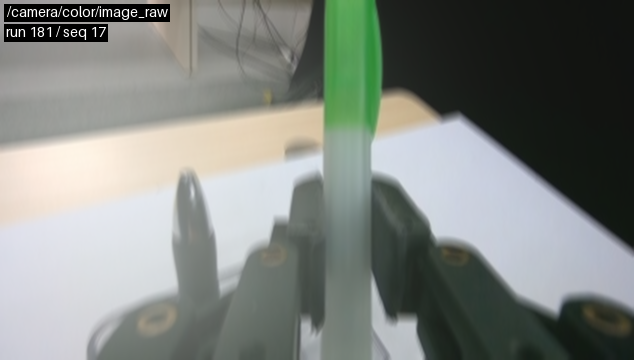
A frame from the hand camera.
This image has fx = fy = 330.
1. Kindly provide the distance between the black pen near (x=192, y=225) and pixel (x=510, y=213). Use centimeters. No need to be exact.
~35cm
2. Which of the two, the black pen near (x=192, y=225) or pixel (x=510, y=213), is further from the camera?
Pixel (x=510, y=213)
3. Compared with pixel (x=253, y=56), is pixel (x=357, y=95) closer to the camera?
Yes
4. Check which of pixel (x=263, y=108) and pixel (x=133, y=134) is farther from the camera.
Pixel (x=263, y=108)
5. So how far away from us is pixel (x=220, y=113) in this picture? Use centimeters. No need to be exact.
~146cm
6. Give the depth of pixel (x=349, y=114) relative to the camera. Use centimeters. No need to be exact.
~9cm
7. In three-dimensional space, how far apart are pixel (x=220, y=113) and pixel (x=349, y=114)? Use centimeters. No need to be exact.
~146cm
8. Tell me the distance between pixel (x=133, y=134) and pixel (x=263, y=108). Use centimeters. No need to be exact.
~130cm
